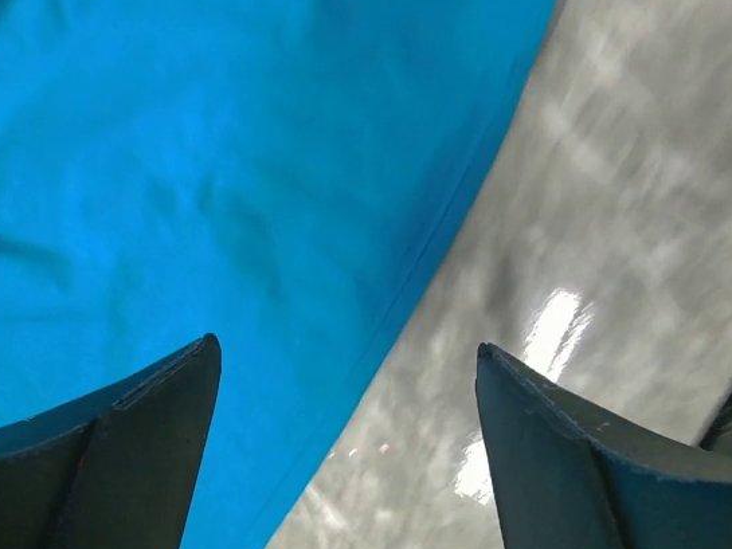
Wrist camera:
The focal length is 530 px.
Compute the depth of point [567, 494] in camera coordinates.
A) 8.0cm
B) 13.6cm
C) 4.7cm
A)
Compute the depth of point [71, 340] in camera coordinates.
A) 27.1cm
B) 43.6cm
A)
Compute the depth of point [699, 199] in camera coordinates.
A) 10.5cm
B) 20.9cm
B)
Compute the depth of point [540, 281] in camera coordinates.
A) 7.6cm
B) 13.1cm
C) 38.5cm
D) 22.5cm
D)
